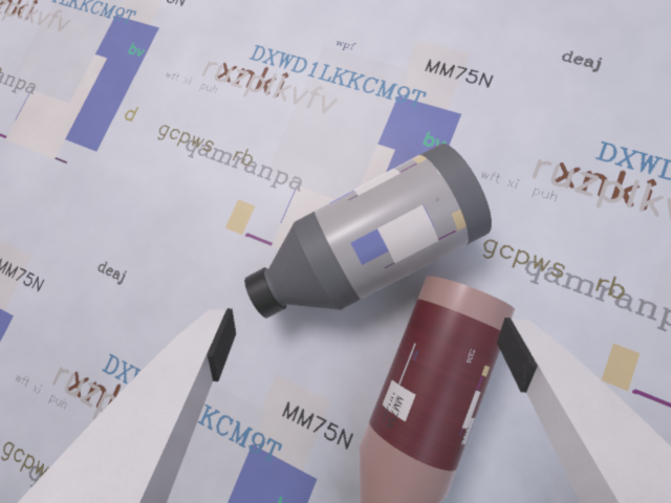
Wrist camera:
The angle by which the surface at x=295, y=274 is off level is 34°.
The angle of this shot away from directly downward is 13°.
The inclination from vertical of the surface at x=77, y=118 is 90°.
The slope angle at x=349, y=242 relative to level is 7°.
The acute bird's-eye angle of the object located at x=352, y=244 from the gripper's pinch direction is 28°.
